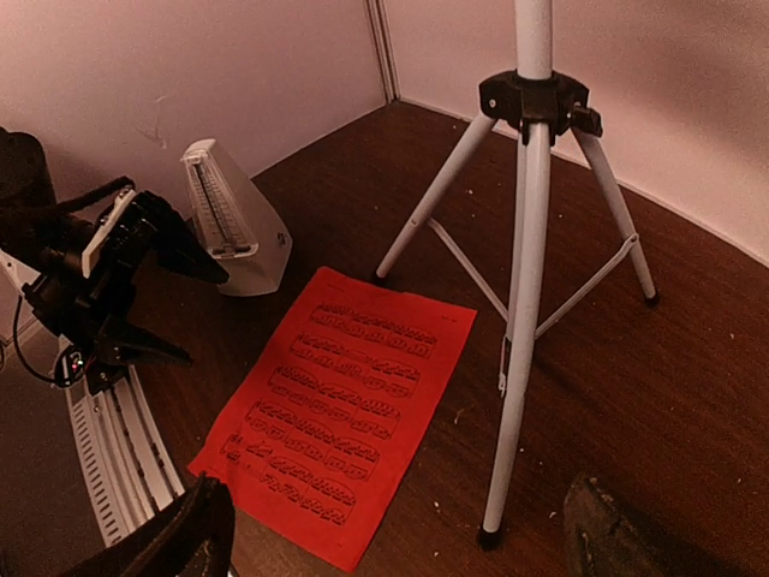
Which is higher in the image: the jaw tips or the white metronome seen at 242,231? The white metronome seen at 242,231.
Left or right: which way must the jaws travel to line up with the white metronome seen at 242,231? Left.
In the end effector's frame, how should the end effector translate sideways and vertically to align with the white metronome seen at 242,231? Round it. Left: 18 centimetres / down: 4 centimetres.
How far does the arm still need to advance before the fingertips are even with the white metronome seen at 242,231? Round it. 39 centimetres.
